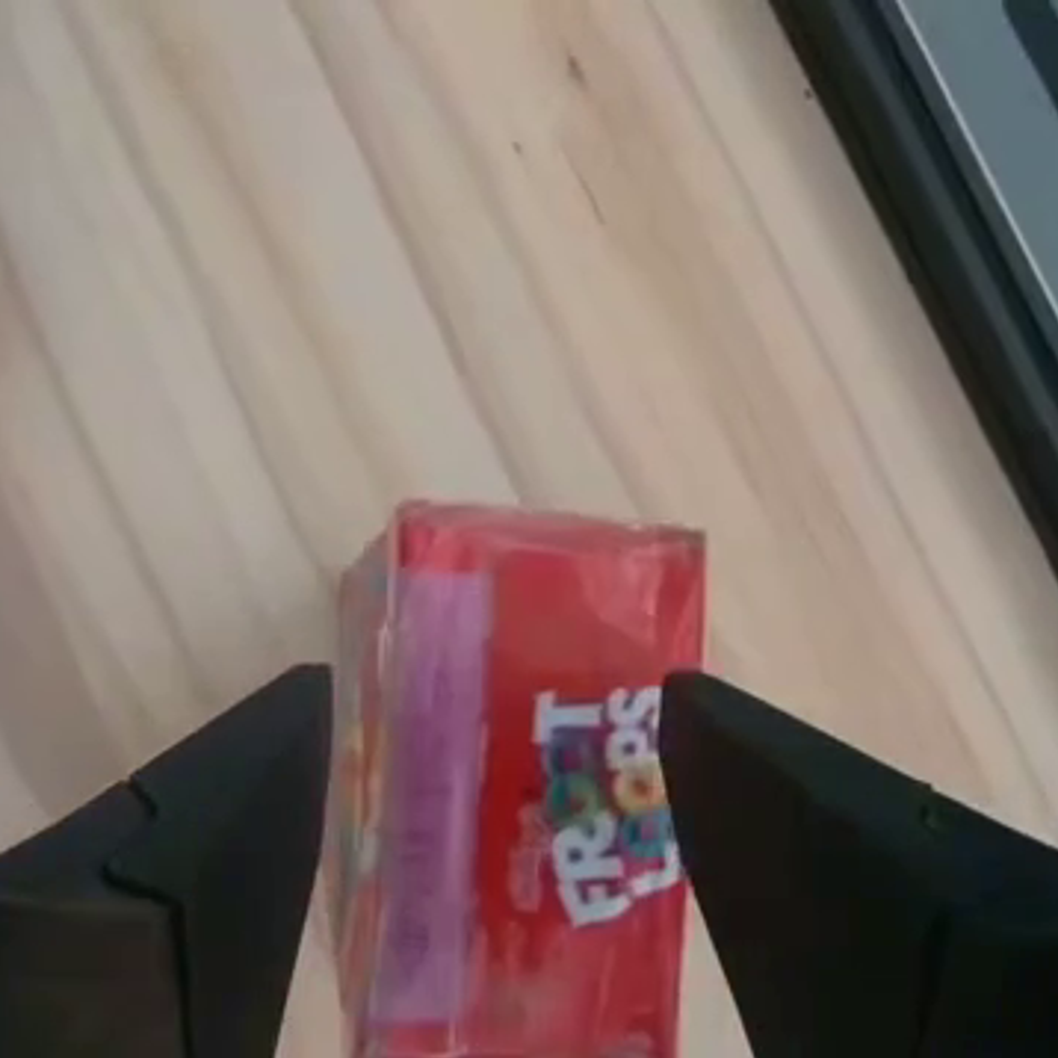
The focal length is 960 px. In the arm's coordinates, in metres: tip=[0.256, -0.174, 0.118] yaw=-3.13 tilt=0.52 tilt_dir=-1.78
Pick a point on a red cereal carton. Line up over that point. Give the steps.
Red cereal carton: at (524, 769)
Going straight down, the gripper lands at: (504, 700)
Error right in the picture ≈ 0.002 m
Error up in the picture ≈ -0.009 m
Picture right, in the arm's axes = (cos(yaw), sin(yaw)) = (cos(-3.13), sin(-3.13)) = (-1.000, -0.012)
Picture up, in the arm's axes = (-sin(yaw), cos(yaw)) = (0.012, -1.000)
Move = error right · picture right + error up · picture up = 0.002 · (-1.000, -0.012) + (-0.009) · (0.012, -1.000) = (-0.002, 0.009) m
New position = tip + move = (0.256, -0.174) + (-0.002, 0.009) = (0.254, -0.165) m
Length of the move = √((-0.002)² + 0.009²) = 0.009 m
Lined up to begin with (within 0.02 m)? 0.009 < 0.02, so yes
